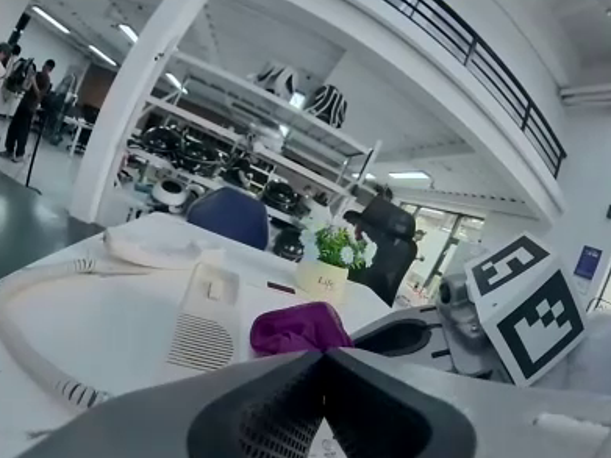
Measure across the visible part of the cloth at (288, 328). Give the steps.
Physical span ≈ 8.1 cm
Endpoints: (249, 333), (343, 323)
Span in pixels = √((343 - 249)² + (333 - 323)²) = 95 px
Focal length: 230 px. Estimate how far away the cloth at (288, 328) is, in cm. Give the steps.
Depth = focal length × physical span / span in pixels = 230 × 8.1 / 95 = 19.6 cm
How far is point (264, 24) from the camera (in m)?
2.26
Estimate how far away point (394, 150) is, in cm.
430.3
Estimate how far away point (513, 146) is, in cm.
226.3
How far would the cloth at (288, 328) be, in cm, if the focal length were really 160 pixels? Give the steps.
Depth = focal length × physical span / span in pixels = 160 × 8.1 / 95 = 13.6 cm
